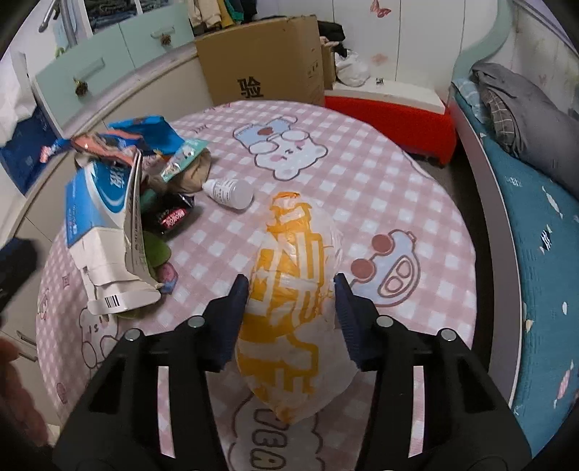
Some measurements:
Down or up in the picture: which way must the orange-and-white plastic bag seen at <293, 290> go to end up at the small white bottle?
up
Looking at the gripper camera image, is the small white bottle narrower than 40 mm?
yes
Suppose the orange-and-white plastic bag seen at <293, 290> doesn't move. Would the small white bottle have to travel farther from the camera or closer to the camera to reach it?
closer
